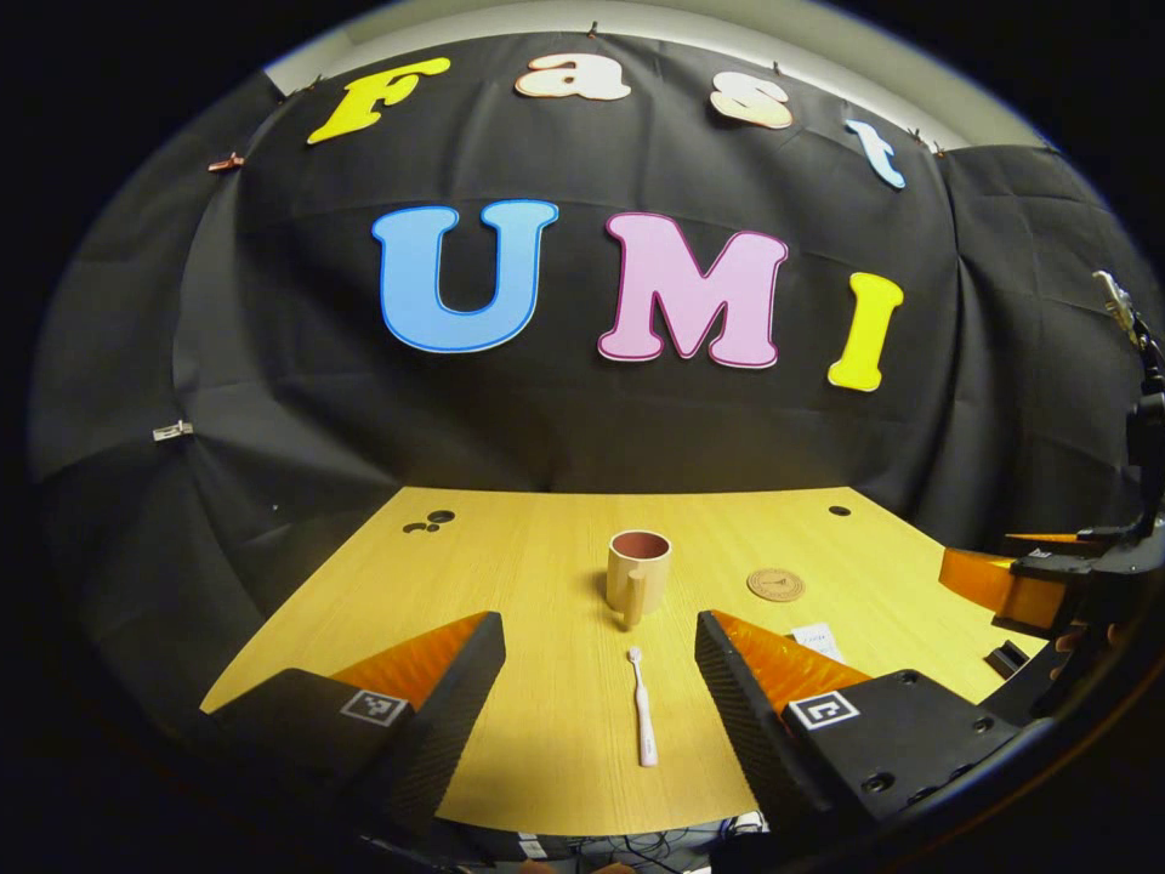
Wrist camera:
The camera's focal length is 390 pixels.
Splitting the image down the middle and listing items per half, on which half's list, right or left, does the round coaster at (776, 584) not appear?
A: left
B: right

A

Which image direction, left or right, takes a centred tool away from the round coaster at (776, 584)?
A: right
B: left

B

